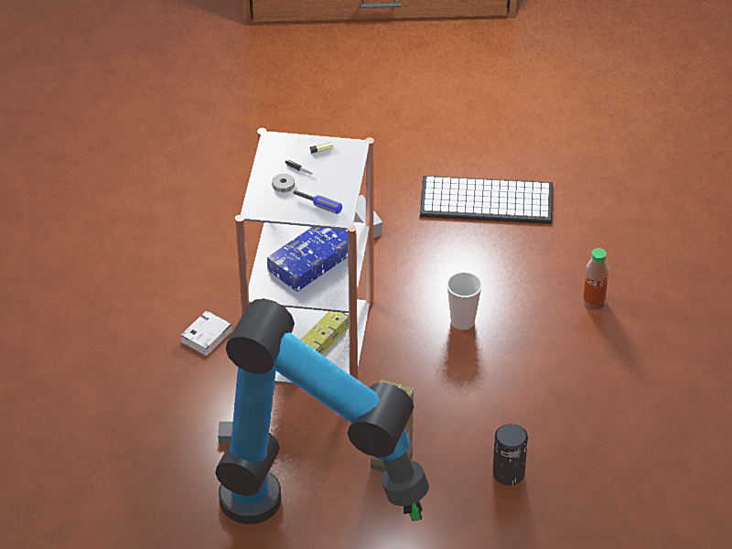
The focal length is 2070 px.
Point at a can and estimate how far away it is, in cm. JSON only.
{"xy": [510, 454], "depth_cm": 412.8}
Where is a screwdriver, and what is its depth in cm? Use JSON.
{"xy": [322, 202], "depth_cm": 406.4}
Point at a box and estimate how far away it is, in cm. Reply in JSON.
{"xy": [206, 333], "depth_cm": 446.6}
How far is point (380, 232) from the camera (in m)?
4.706
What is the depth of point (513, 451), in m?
4.122
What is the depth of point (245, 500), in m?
4.118
